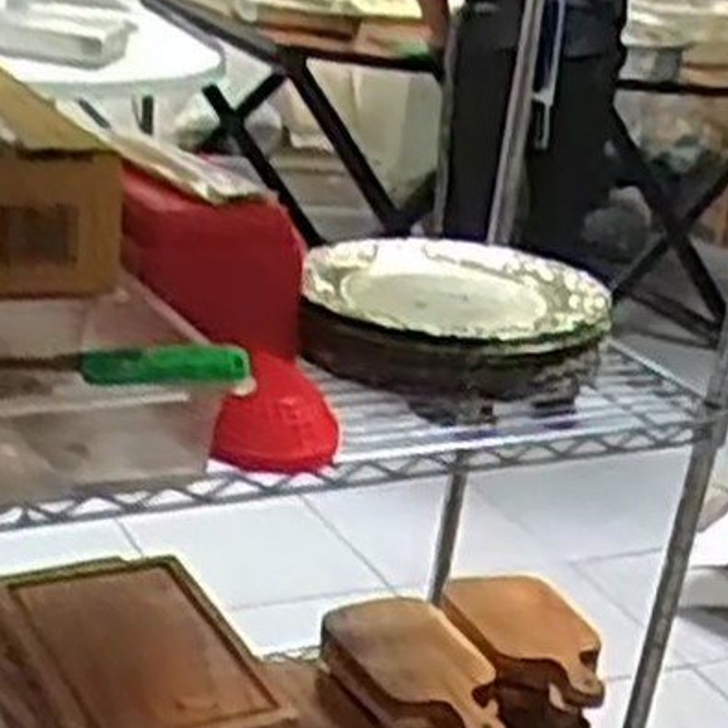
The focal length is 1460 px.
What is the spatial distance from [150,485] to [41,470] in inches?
4.33

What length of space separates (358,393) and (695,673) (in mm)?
1563

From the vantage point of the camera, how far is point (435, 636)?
165.5 cm

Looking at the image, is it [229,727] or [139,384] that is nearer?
[139,384]

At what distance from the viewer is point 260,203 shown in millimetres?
1469

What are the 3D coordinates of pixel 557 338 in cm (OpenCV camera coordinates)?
(19.5, -2.6, 147.4)

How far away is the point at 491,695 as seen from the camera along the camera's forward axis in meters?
1.643

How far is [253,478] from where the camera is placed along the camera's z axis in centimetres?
124.0

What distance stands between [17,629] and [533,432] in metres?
0.547

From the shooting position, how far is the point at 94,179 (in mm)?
1288

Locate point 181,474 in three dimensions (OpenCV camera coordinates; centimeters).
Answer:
(-15.0, 9.2, 121.6)

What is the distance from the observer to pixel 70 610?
1478 mm

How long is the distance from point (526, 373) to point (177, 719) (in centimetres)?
47.4

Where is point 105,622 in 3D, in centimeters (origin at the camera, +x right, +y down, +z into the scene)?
(-26.2, 26.2, 148.6)

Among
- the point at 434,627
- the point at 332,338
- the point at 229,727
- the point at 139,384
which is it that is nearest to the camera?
the point at 139,384

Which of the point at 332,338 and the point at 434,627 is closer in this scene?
the point at 332,338

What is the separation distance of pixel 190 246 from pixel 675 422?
20.94 inches

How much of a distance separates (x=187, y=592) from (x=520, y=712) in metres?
0.416

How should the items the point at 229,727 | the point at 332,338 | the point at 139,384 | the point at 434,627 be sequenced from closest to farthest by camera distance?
the point at 139,384 → the point at 229,727 → the point at 332,338 → the point at 434,627

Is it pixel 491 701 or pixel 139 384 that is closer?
pixel 139 384

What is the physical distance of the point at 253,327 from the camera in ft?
4.879

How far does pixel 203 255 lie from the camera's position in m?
1.427

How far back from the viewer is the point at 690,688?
2698 millimetres
